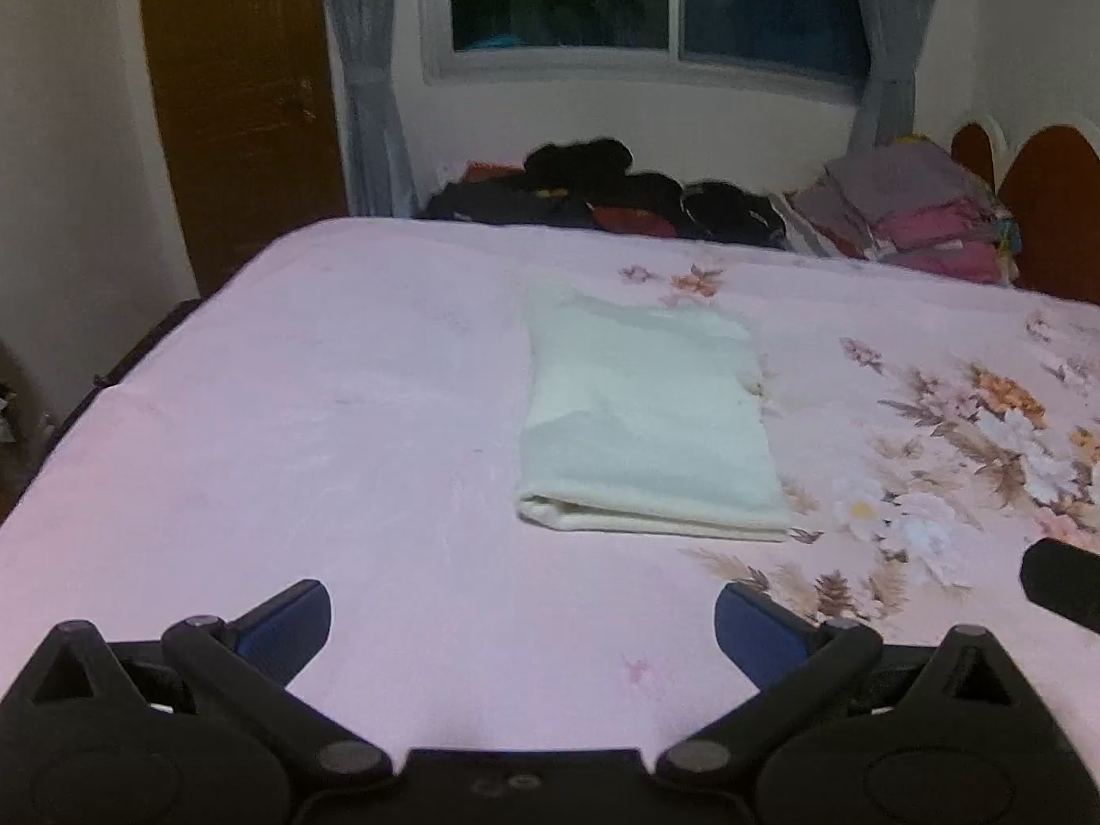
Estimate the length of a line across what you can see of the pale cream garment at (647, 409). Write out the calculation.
Physical size ~ 19.6 cm
Endpoints: (528, 403), (760, 416)
Size in the image = sqrt((760 - 528)**2 + (416 - 403)**2) = 232 px
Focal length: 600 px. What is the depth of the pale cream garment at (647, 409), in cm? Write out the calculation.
Distance from the camera = focal length * physical size / size in the image = 600 * 19.6 / 232 = 50.7 cm
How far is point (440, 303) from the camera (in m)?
0.612
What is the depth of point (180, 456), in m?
0.414
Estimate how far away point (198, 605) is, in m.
0.314
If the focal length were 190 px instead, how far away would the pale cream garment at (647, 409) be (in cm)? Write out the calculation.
Distance from the camera = focal length * physical size / size in the image = 190 * 19.6 / 232 = 16.1 cm
